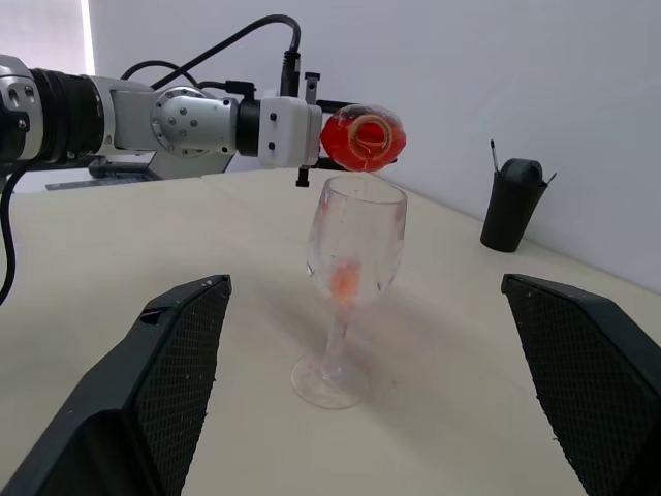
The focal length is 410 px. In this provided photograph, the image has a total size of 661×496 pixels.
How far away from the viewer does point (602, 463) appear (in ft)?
0.219

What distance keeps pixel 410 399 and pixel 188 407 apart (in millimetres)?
301

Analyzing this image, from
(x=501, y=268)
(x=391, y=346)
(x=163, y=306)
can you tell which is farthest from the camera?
(x=501, y=268)

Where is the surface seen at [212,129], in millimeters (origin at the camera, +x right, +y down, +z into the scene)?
(-87, -90, 315)

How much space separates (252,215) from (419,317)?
317mm

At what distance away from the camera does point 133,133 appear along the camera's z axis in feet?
1.021

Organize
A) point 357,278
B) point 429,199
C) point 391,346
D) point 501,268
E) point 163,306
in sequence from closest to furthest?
1. point 163,306
2. point 357,278
3. point 391,346
4. point 501,268
5. point 429,199

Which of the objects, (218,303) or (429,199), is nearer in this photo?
(218,303)

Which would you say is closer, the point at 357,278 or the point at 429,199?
the point at 357,278

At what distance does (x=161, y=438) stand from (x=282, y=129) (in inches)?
9.56

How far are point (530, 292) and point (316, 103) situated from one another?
277 millimetres

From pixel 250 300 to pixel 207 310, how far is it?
356mm

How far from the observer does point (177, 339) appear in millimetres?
71

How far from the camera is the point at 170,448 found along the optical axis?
0.068 m

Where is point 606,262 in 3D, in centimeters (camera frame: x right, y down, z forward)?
(43.4, 2.5, 62.5)

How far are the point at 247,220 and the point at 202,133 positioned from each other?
0.313 metres

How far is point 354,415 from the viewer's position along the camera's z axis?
0.320m

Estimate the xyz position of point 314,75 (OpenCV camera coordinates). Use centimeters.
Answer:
(-0.9, -13.5, 32.2)

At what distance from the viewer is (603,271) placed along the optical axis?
0.631m

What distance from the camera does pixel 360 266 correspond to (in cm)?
28.0

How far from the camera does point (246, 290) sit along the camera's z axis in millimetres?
449

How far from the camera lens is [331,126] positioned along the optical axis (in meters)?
0.328

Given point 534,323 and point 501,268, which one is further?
point 501,268
